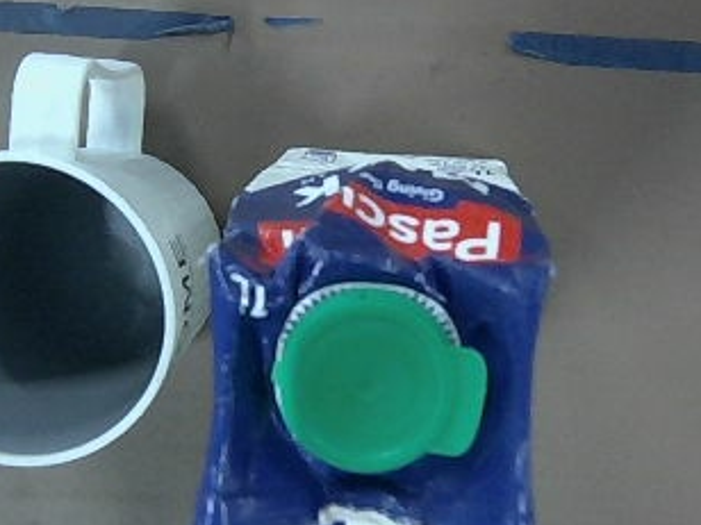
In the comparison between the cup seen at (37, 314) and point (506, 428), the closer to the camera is point (506, 428).
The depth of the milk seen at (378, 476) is 7in.
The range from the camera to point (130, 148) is 13in.
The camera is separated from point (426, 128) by 14in.
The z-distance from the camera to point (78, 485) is 15in.
